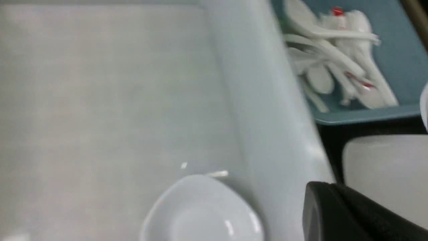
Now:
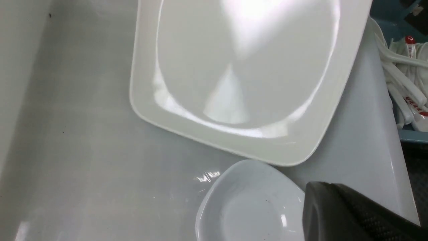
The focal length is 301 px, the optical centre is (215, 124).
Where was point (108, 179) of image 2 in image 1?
[79, 197]
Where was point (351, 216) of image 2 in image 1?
on the gripper
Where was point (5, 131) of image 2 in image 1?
out of view
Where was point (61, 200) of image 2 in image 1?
[37, 222]
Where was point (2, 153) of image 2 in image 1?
out of view
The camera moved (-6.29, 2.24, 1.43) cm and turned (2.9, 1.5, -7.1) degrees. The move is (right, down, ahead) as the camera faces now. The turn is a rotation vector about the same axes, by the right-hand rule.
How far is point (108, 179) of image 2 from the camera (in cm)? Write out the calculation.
Match in image 1: (79, 197)
Lens distortion: small
With the camera's turn undone = (79, 197) rotated by (-2.9, -1.5, 7.1) degrees = (58, 196)
Shift in x = 58 - 108 = -50 px
Pixels from centre = 58 - 215 = -157 px
Depth = (focal length × move right - pixels from centre × move ahead) / shift = (301 × (-6.29) - (-157) × 1.43) / (-50) = (-1893.29 - (-224.51)) / (-50) = -1668.78 / (-50) = 33.4 cm
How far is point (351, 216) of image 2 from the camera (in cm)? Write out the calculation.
Match in image 1: it moves with the camera, so can't triangulate
Depth ≈ 8.5 cm
